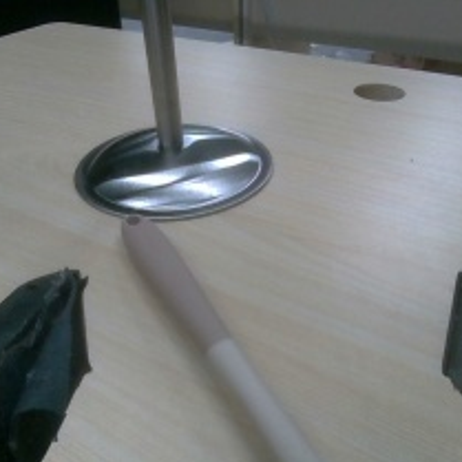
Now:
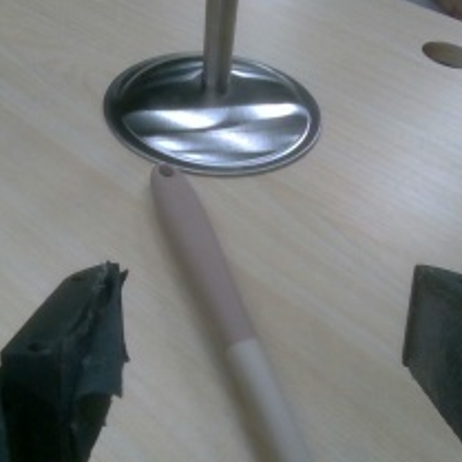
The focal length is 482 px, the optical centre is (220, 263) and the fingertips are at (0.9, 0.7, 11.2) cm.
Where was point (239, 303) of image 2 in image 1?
[214, 314]
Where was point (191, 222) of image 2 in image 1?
[162, 257]
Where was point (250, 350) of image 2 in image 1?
[227, 350]
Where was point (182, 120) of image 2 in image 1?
[147, 181]
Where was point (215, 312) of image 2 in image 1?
[192, 326]
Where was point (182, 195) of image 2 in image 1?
[150, 236]
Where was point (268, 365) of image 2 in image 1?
[248, 363]
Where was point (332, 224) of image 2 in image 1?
[297, 240]
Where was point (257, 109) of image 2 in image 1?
[215, 162]
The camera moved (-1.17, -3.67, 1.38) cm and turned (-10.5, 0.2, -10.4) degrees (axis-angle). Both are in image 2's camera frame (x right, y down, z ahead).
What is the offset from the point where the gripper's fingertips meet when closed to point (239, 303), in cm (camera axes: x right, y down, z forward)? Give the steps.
Same point in image 1: (214, 314)
Lens distortion: small
Without the rotation = (214, 314) rotated by (10.5, -0.2, 10.4) degrees = (211, 224)
Parallax in y = 224 − 303 = -79 px
Pixels from centre = 224 − 263 = -39 px
Depth = (focal length × move down − pixels from centre × move ahead) ÷ parallax = (482 × (-3.67) − (-39) × 1.38) ÷ (-79) = (-1768.94 − (-53.82)) ÷ (-79) = -1715.12 ÷ (-79) = 21.7 cm
Right of the camera = (x − centre x) × depth ÷ focal length = (239 − 220) × 21.7 ÷ 482 = 0.9 cm
Down from the camera = (y − centre y) × depth ÷ focal length = (303 − 263) × 21.7 ÷ 482 = 1.8 cm
Offset = (right, down, depth) − fingertips = (0.9, 1.8, 21.7) − (0.9, 0.7, 11.2) = (0.0, 1.1, 10.5) cm
Would the fingertips close on that exact spot? no
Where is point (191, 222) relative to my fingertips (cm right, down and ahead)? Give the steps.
Same point in image 1: (162, 257)
Lens distortion: small
Without the rotation = (162, 257) rotated by (10.5, -0.2, 10.4) degrees = (169, 157)
Parallax in y = 157 − 222 = -65 px
Pixels from centre = 157 − 263 = -106 px
Depth = (focal length × move down − pixels from centre × move ahead) ÷ parallax = (482 × (-3.67) − (-106) × 1.38) ÷ (-65) = (-1768.94 − (-146.28)) ÷ (-65) = -1622.66 ÷ (-65) = 25.0 cm
Right of the camera = (x − centre x) × depth ÷ focal length = (191 − 220) × 25.0 ÷ 482 = -1.5 cm
Down from the camera = (y − centre y) × depth ÷ focal length = (222 − 263) × 25.0 ÷ 482 = -2.1 cm
Offset = (right, down, depth) − fingertips = (-1.5, -2.1, 25.0) − (0.9, 0.7, 11.2) = (-2.4, -2.8, 13.8) cm
Would the fingertips close on that exact spot? no
